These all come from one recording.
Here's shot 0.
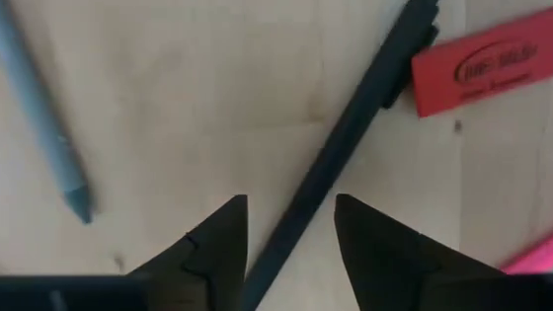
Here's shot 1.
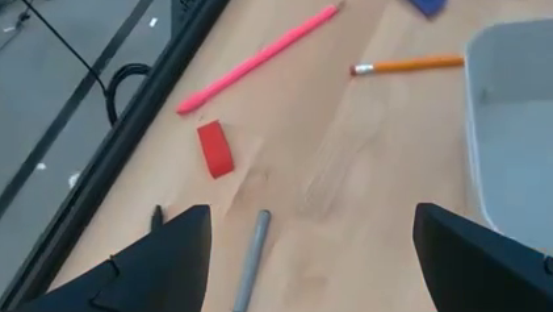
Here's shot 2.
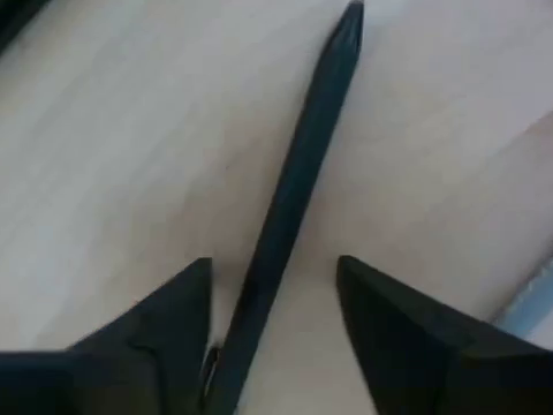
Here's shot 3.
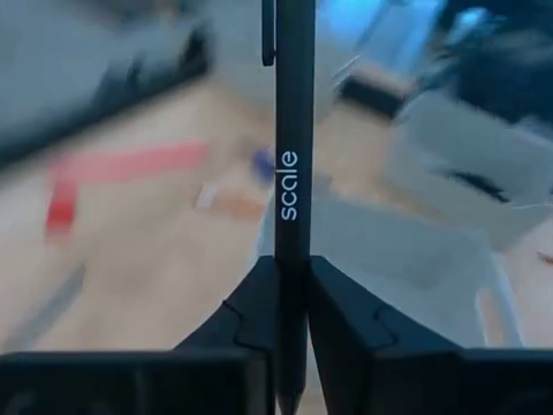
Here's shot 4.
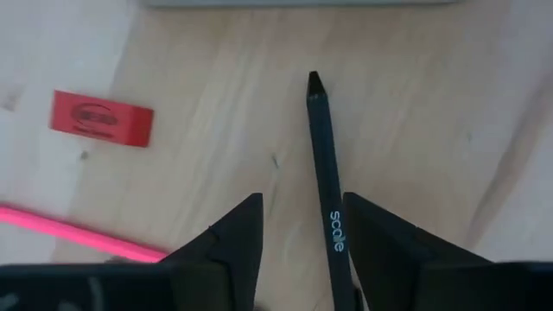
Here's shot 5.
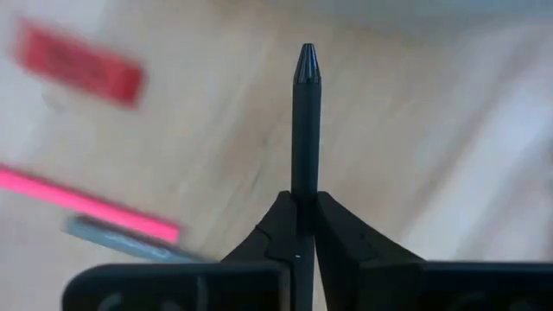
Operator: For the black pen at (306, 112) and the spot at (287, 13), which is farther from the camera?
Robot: The spot at (287, 13).
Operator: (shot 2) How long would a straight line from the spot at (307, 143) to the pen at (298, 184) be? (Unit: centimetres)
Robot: 1.1 cm.
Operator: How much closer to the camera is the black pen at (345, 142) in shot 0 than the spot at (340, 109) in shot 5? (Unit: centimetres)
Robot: 3.9 cm.
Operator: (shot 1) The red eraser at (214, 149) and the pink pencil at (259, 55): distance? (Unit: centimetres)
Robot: 9.9 cm.
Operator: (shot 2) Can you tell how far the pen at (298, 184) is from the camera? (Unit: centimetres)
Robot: 9.9 cm.
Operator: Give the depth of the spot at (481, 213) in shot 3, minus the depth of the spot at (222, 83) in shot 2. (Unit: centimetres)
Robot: 31.1 cm.
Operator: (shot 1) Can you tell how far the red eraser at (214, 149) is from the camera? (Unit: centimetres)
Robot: 35.5 cm.
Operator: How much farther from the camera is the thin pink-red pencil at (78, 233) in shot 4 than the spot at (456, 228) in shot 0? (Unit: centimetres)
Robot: 2.4 cm.
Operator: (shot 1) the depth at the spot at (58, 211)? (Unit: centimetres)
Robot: 35.4 cm.
